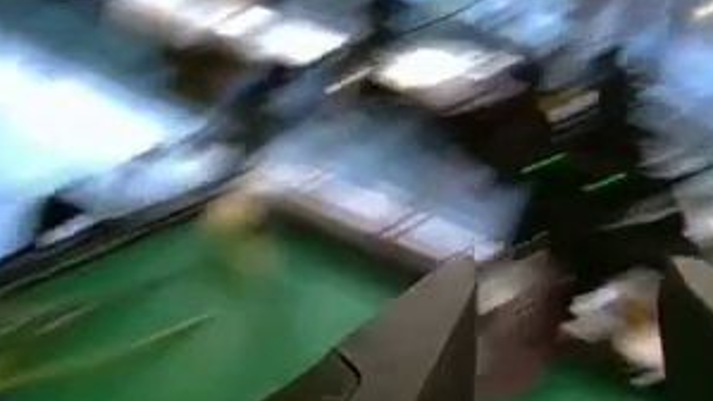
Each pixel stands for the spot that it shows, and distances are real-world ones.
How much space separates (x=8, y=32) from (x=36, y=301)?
124.43 inches

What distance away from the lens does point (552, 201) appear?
66.8cm

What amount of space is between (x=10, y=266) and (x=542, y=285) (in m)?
0.435

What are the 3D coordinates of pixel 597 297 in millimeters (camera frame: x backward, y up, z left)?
(-724, -94, -233)

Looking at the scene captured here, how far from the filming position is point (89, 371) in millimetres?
518

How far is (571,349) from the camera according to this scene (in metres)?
0.760

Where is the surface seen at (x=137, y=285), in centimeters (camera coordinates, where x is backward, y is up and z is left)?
(-63.2, -6.4, 16.5)

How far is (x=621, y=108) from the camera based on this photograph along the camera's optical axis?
2.072ft

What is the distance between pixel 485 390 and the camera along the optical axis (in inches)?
25.62

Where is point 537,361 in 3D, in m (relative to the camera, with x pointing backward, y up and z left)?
(-0.715, -0.151, -0.171)

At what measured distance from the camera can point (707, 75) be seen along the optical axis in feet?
8.428

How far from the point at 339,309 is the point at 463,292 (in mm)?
616

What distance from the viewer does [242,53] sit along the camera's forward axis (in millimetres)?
2293

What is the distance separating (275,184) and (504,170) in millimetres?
375

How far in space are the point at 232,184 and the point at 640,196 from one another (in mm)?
436

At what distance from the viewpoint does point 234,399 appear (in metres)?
0.536

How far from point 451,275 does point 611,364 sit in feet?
2.338

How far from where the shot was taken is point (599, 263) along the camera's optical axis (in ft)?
2.273
